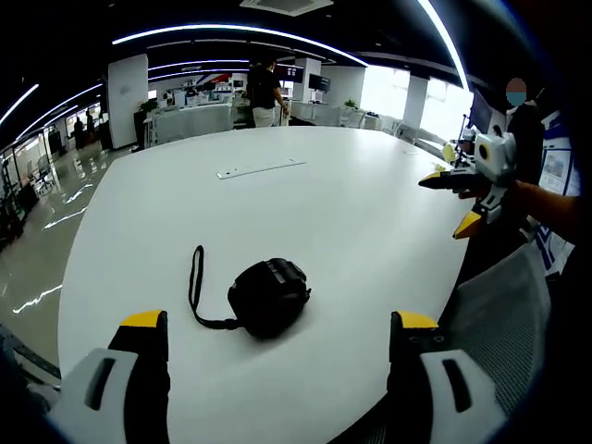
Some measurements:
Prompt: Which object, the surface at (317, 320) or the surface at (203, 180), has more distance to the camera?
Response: The surface at (203, 180)

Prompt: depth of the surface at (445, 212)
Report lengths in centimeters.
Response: 50.6 centimeters

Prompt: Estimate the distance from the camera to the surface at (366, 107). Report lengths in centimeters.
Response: 516.6 centimeters

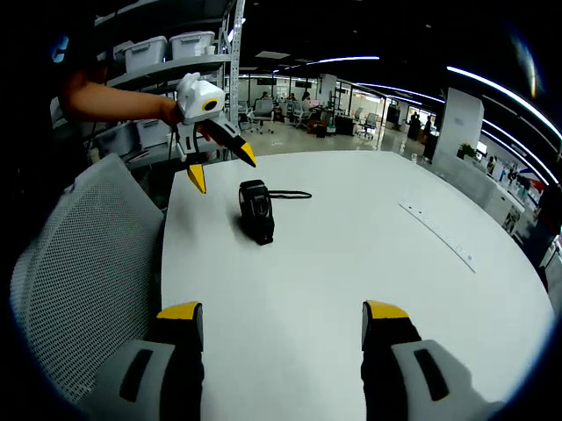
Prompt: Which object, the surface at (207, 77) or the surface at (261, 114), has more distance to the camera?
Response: The surface at (261, 114)

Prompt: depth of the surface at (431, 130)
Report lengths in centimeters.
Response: 392.0 centimeters

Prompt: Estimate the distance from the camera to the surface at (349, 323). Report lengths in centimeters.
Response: 20.2 centimeters

